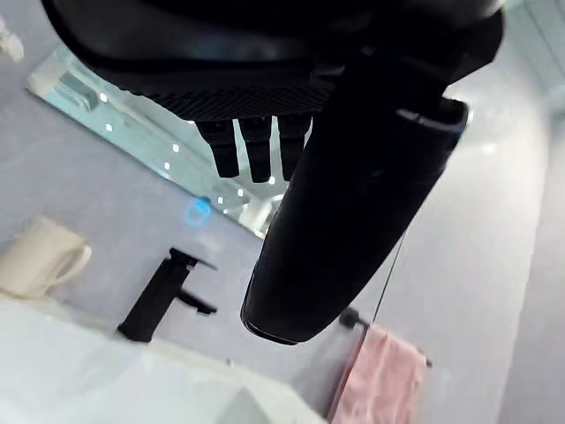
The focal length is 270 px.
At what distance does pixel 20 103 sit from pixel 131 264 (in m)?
0.33

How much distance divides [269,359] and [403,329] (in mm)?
485

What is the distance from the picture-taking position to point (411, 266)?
0.95 metres

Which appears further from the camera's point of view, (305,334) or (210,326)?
(210,326)

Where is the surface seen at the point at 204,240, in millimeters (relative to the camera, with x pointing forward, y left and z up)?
(605, 202, -38)

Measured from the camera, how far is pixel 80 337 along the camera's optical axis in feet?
1.32

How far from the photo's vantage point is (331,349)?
765 millimetres

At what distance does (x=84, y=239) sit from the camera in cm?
47.4

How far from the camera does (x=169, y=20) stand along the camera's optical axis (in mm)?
45

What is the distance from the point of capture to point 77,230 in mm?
490

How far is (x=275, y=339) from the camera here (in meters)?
0.09

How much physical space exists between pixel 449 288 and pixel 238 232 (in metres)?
0.86

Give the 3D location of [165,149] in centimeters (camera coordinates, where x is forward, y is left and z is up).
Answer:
(56.3, 26.8, 15.3)

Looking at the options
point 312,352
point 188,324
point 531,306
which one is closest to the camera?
point 188,324

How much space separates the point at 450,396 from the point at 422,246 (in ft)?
1.86

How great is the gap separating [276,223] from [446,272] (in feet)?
3.79

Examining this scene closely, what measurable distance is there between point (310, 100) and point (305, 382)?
79.4 centimetres

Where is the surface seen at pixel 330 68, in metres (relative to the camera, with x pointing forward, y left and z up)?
(0.053, -0.007, 0.030)

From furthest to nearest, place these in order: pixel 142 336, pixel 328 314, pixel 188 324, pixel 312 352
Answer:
pixel 312 352 > pixel 188 324 > pixel 142 336 > pixel 328 314

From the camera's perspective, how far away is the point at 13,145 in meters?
0.45

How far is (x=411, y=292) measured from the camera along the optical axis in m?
0.94

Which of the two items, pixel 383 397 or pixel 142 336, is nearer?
pixel 142 336

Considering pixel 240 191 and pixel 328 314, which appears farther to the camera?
pixel 240 191
